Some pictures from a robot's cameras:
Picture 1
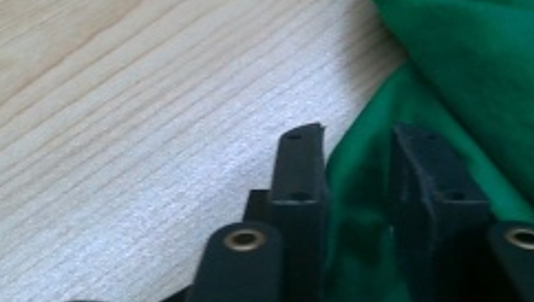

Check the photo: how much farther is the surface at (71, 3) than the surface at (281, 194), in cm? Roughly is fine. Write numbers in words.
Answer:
Six centimetres.
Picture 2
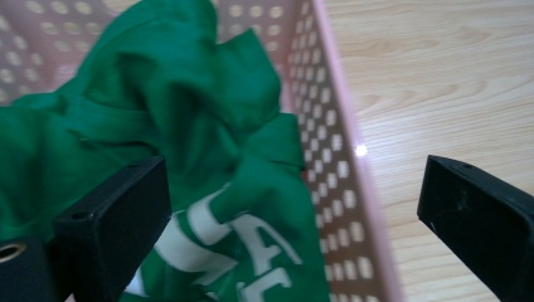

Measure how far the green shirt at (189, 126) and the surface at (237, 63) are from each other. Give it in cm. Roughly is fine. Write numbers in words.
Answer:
Eight centimetres.
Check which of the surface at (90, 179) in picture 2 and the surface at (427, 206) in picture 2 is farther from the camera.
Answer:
The surface at (90, 179) in picture 2.
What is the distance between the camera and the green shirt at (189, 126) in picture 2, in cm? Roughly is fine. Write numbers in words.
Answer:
Fifteen centimetres.
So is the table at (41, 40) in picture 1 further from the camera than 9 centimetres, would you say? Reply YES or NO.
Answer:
YES.
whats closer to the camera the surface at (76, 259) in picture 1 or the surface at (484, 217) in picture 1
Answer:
The surface at (484, 217) in picture 1.
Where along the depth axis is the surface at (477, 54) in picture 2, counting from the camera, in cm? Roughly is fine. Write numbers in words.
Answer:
Twenty-nine centimetres.
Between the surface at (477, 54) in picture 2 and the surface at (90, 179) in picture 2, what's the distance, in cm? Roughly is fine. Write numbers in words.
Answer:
Thirty-seven centimetres.
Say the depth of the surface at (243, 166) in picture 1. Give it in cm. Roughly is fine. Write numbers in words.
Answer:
Twelve centimetres.
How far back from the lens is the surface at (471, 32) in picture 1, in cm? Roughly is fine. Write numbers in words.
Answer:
Eleven centimetres.
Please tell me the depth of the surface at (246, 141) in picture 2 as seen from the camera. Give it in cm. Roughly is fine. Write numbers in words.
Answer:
Nineteen centimetres.
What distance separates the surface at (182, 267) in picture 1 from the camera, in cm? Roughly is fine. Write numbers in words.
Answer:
Eleven centimetres.
